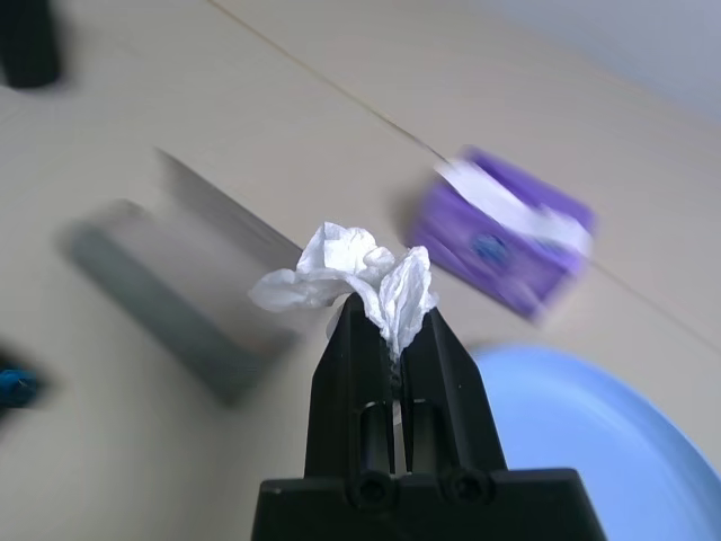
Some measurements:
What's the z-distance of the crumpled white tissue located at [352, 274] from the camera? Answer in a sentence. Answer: I'd estimate 0.122 meters.
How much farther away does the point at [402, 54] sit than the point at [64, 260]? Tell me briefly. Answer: 0.252 meters, approximately.
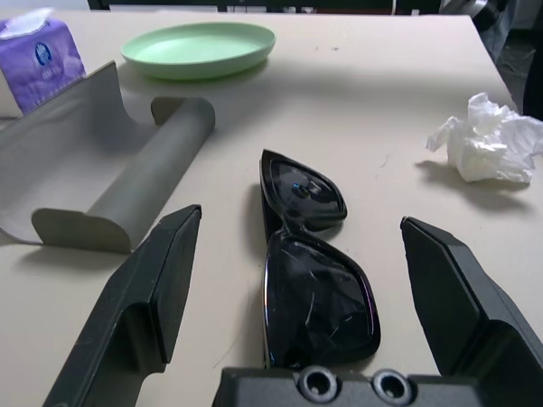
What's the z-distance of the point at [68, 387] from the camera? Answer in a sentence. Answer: I'd estimate 0.060 meters.
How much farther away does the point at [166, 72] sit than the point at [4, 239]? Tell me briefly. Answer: 0.171 meters, approximately.
